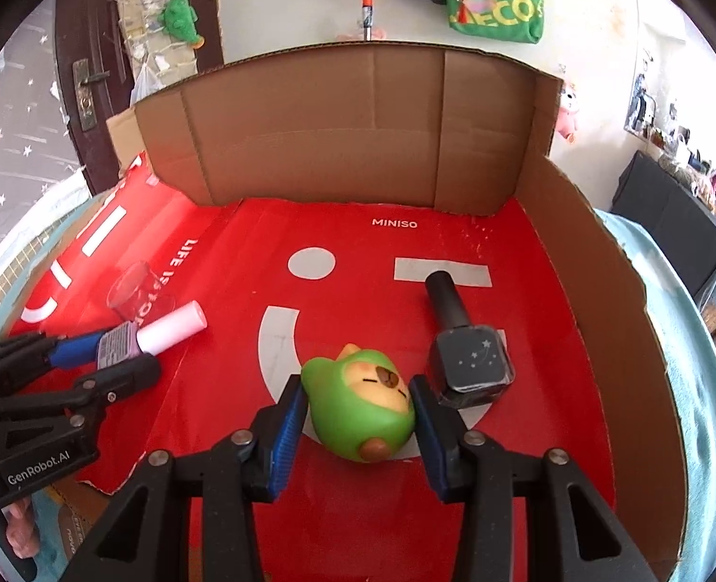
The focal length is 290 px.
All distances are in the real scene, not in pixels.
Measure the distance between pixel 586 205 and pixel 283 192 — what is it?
231mm

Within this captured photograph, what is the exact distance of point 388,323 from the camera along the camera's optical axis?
16.1 cm

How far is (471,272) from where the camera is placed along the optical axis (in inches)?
7.36

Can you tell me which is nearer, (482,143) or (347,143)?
(482,143)

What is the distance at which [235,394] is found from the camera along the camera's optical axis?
5.10 inches

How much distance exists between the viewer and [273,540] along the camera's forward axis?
82mm

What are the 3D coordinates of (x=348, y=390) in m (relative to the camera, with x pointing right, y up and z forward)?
(-0.003, -0.033, 0.093)

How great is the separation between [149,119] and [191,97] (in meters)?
0.059

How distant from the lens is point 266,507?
0.093 meters

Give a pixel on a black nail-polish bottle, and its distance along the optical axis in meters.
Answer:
(468,360), 0.120 meters

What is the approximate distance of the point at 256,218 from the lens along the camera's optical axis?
0.233 meters

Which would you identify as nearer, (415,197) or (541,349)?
(541,349)

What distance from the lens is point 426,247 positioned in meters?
0.206

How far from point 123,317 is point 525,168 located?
0.305 metres

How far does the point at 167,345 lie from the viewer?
0.445 feet

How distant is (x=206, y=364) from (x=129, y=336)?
0.051 metres

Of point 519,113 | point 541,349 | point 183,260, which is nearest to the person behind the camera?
point 541,349

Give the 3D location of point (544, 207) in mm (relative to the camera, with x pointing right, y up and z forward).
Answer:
(122, 57, 159)
